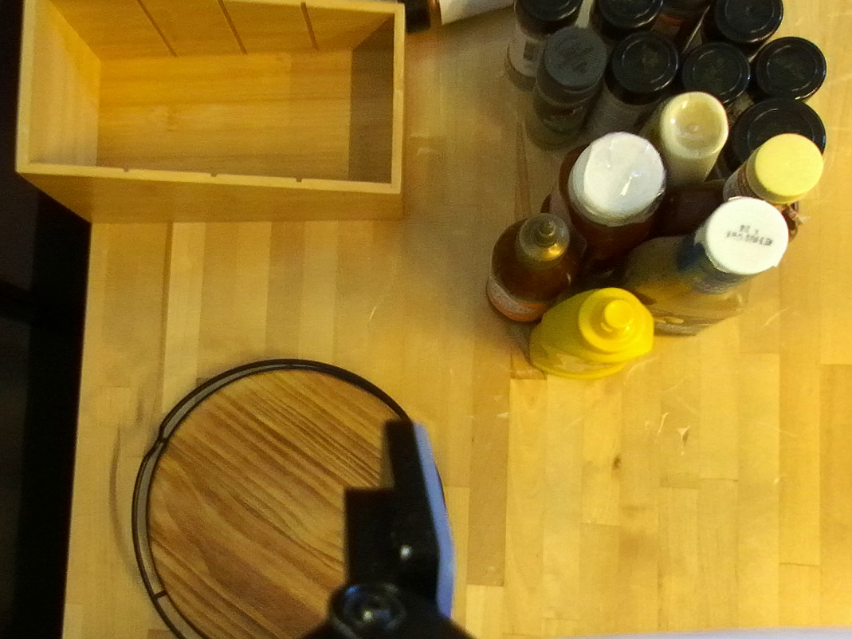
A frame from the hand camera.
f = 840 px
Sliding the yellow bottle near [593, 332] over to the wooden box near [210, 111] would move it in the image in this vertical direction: up.
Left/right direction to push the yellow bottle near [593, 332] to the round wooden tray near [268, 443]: left.
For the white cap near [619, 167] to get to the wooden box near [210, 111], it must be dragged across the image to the left.
